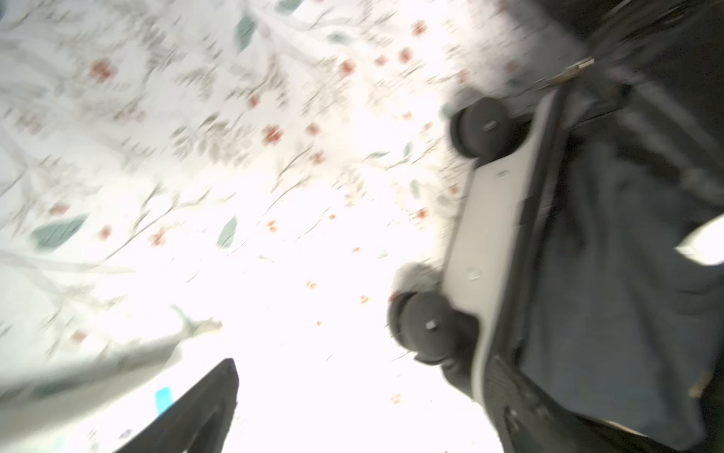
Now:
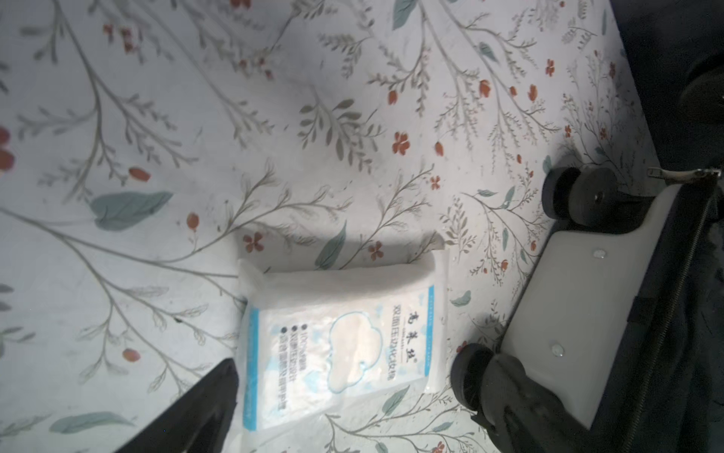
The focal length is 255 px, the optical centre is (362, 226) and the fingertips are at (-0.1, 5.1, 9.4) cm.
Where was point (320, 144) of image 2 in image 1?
[195, 155]
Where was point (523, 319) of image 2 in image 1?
[454, 259]
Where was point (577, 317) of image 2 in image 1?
[486, 239]
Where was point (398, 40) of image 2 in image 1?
[246, 58]
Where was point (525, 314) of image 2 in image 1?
[456, 254]
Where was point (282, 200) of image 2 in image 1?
[173, 203]
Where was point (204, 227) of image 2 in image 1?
[115, 235]
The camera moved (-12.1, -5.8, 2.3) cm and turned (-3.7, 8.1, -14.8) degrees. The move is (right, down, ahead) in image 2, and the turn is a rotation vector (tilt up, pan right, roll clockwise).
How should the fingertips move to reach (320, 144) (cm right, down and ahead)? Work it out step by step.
Match in image 1: (195, 155)
Lens distortion: small
Without the rotation = (195, 155) rotated by (3.7, -8.1, 14.8) degrees = (163, 77)
Parallax in x = 163 − 320 = -157 px
Pixels from centre = 163 − 362 = -199 px
Depth = (focal length × move right − pixels from centre × move ahead) ÷ parallax = (255 × (-12.1) − (-199) × 2.3) ÷ (-157) = (-3085.5 − (-457.7)) ÷ (-157) = -2627.8 ÷ (-157) = 16.7 cm
Right of the camera ≈ -2.8 cm
Down from the camera ≈ -5.1 cm
Offset = (right, down, depth) − fingertips = (-2.8, -5.1, 16.7) − (-0.1, 5.1, 9.4) = (-2.7, -10.2, 7.3) cm
Would closing now pinch that exact spot? no
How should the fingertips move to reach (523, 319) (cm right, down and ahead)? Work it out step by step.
Match in image 1: (454, 259)
Lens distortion: small
Without the rotation = (454, 259) rotated by (3.7, -8.1, 14.8) degrees = (406, 258)
Parallax in x = 406 − 523 = -117 px
Pixels from centre = 406 − 362 = 44 px
Depth = (focal length × move right − pixels from centre × move ahead) ÷ parallax = (255 × (-12.1) − 44 × 2.3) ÷ (-117) = (-3085.5 − 101.2) ÷ (-117) = -3186.7 ÷ (-117) = 27.2 cm
Right of the camera ≈ 17.2 cm
Down from the camera ≈ 9.3 cm
Offset = (right, down, depth) − fingertips = (17.2, 9.3, 27.2) − (-0.1, 5.1, 9.4) = (17.3, 4.2, 17.8) cm
Would closing now pinch that exact spot? no
